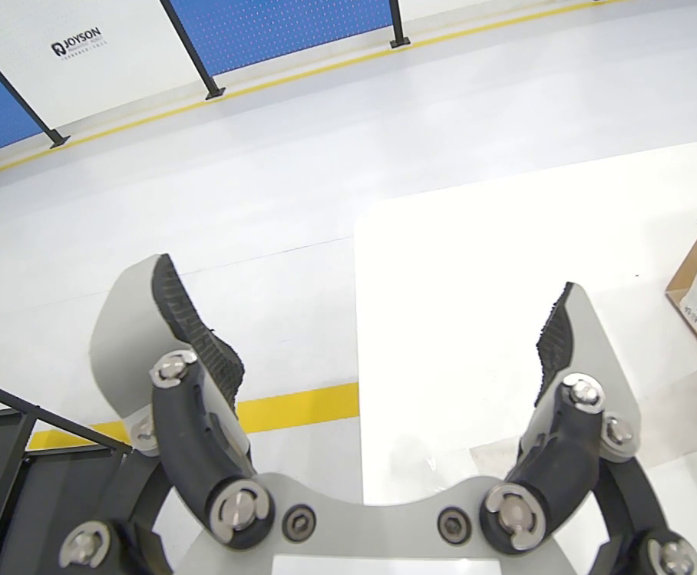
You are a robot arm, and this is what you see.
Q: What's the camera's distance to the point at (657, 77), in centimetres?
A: 155 centimetres.
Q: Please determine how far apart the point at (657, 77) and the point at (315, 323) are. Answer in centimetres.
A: 197 centimetres.
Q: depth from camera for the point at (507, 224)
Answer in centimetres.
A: 44 centimetres.
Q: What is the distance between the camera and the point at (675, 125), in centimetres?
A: 133 centimetres.
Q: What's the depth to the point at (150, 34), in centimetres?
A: 234 centimetres.
